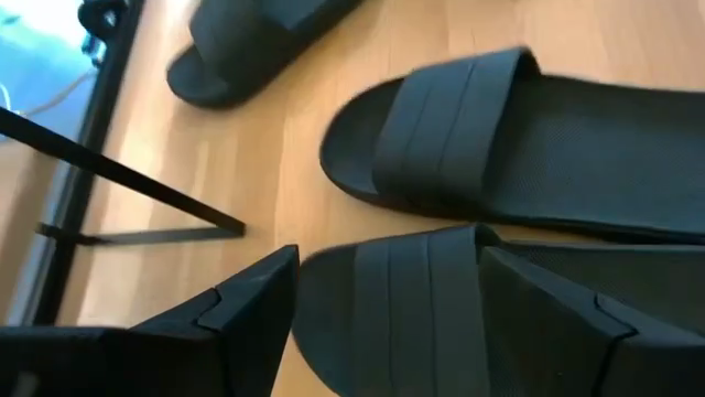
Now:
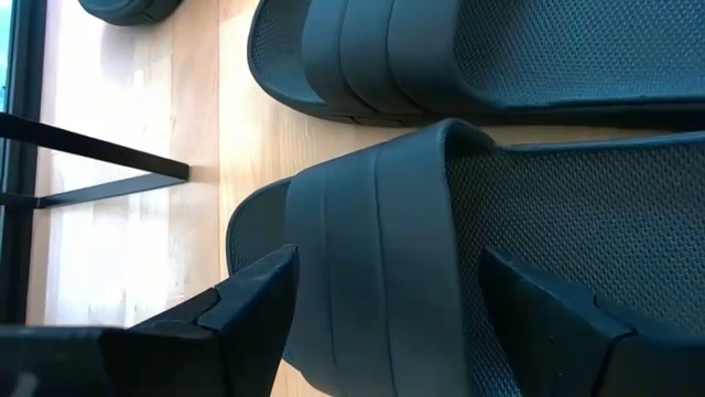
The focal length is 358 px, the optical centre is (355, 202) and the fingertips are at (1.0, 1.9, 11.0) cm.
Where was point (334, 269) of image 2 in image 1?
[395, 315]
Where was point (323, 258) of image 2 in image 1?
[386, 308]
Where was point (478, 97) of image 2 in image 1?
[489, 206]
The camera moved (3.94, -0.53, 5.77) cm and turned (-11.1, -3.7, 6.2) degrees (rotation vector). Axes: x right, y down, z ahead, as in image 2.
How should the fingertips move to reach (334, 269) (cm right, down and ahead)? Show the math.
Match in image 1: (395, 315)
Lens distortion: small
Corrected for the turn = (395, 315) rotated by (11.1, 3.7, -6.2) degrees = (425, 237)
Shift in x = 425 − 334 = 91 px
Pixels from centre = 425 − 355 = 70 px
Depth = (focal length × move right − pixels from centre × move ahead) / shift = (358 × 3.94 − 70 × 5.77) / 91 = (1410.52 − 403.9) / 91 = 1006.62 / 91 = 11.1 cm
Right of the camera = (x − centre x) × depth / focal length = (334 − 355) × 11.1 / 358 = -0.7 cm
Down from the camera = (y − centre y) × depth / focal length = (269 − 202) × 11.1 / 358 = 2.1 cm
From the fingertips = (right, down, depth) − fingertips = (-0.7, 2.1, 11.1) − (1.0, 1.9, 11.0) = (-1.7, 0.2, 0.1) cm
If I closed now, would that point be between the fingertips? yes
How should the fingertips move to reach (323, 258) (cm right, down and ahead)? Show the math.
Match in image 1: (386, 308)
Lens distortion: small
Corrected for the turn = (386, 308) rotated by (11.1, 3.7, -6.2) degrees = (415, 231)
Shift in x = 415 − 323 = 92 px
Pixels from centre = 415 − 355 = 60 px
Depth = (focal length × move right − pixels from centre × move ahead) / shift = (358 × 3.94 − 60 × 5.77) / 92 = (1410.52 − 346.2) / 92 = 1064.32 / 92 = 11.6 cm
Right of the camera = (x − centre x) × depth / focal length = (323 − 355) × 11.6 / 358 = -1.0 cm
Down from the camera = (y − centre y) × depth / focal length = (258 − 202) × 11.6 / 358 = 1.8 cm
From the fingertips = (right, down, depth) − fingertips = (-1.0, 1.8, 11.6) − (1.0, 1.9, 11.0) = (-2.0, -0.1, 0.6) cm
If I closed now, would that point be between the fingertips? maybe
